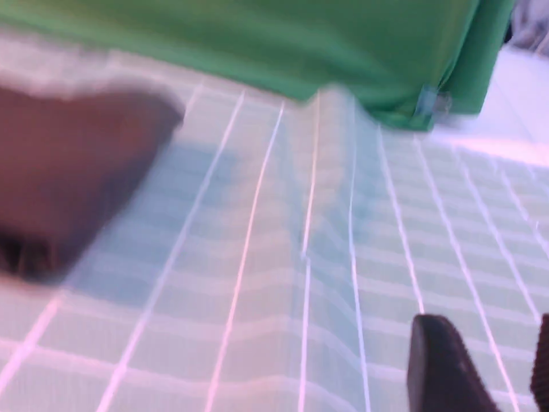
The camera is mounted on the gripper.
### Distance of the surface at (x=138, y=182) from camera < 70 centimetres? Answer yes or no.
Yes.

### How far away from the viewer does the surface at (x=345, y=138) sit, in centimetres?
54.7 centimetres.

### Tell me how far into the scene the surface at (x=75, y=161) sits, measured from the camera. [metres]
0.392 metres.

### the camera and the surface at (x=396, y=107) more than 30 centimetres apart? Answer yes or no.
Yes.

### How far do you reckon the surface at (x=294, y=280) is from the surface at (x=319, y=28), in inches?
14.6 inches.

